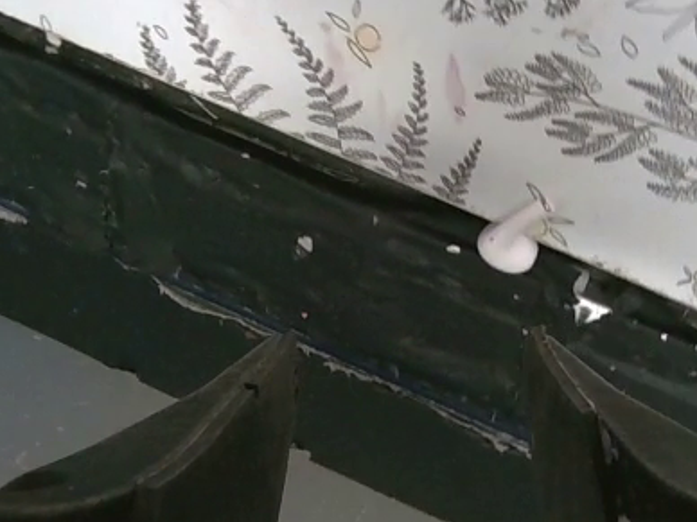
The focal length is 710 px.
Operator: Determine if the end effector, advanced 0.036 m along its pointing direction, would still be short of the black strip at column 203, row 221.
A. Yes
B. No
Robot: A. Yes
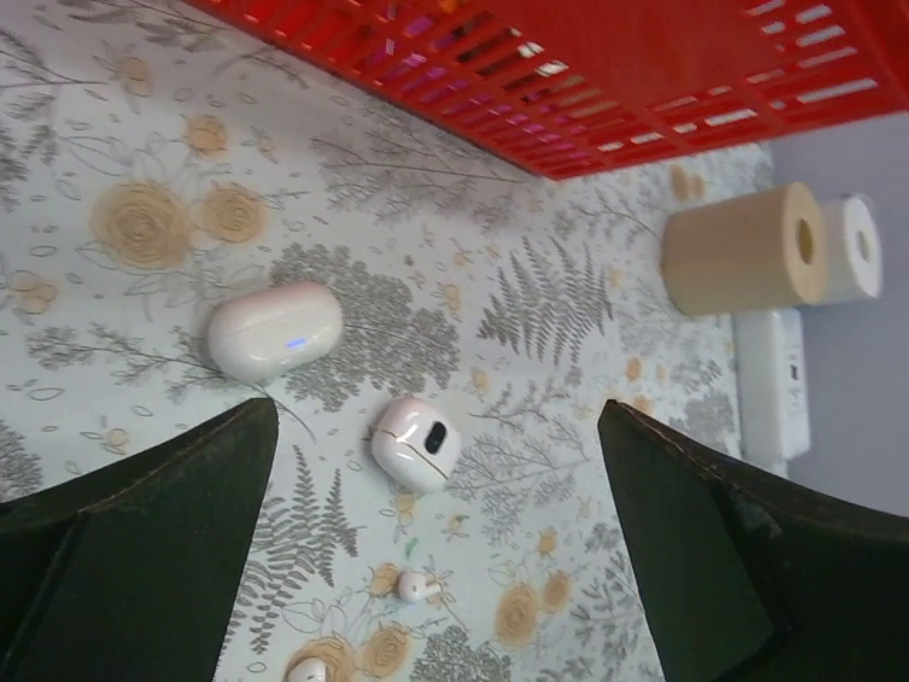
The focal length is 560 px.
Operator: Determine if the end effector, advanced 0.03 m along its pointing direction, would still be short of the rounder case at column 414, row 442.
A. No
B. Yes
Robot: B. Yes
